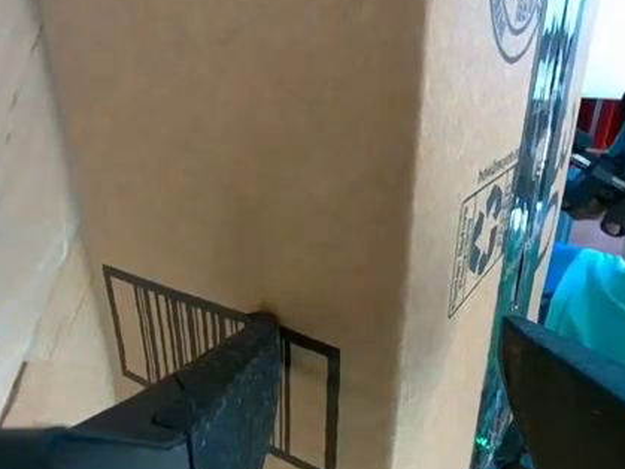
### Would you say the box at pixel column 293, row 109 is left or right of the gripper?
My answer: left.

